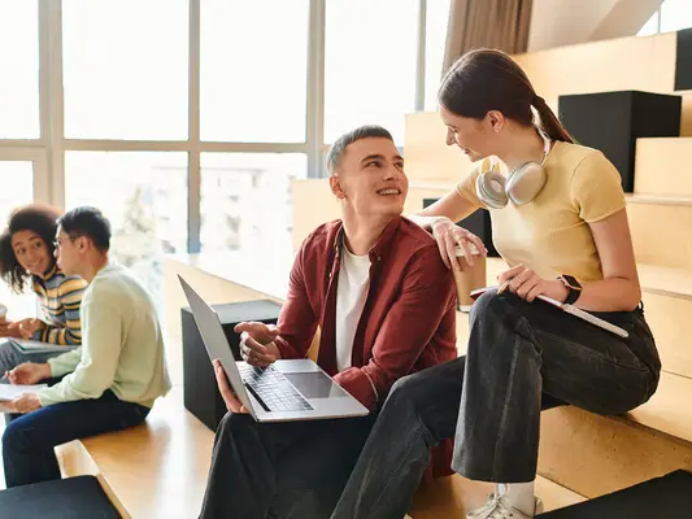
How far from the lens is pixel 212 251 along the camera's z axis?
14.1 feet

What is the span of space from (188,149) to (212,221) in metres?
0.40

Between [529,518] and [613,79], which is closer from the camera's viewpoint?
[529,518]

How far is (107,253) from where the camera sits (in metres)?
2.70

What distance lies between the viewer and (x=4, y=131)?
143 inches

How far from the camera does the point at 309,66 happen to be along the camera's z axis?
4454 millimetres

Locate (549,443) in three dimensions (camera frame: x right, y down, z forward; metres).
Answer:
(0.48, 0.43, 1.91)

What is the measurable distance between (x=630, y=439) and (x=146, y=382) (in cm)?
153

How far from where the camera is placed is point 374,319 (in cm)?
187

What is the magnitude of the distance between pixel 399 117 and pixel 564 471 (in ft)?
10.4

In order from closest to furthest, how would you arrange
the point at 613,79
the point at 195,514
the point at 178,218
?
the point at 195,514 → the point at 613,79 → the point at 178,218

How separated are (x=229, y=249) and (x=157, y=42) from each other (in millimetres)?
1129

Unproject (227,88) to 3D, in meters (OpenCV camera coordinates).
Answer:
(-0.62, -0.89, 4.22)

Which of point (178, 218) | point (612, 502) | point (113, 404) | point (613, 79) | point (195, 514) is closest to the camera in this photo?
point (612, 502)

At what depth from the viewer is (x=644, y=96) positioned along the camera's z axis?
2.69 meters

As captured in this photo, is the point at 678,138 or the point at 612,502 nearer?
the point at 612,502

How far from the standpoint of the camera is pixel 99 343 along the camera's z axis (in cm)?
249

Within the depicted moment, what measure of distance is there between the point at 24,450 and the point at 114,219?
1.72m

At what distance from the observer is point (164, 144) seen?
4050 millimetres

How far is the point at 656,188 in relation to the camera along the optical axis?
264 cm

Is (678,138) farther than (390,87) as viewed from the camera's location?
No

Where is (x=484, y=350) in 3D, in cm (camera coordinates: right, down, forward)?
(25, 17, 147)

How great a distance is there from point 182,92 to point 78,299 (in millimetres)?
1605
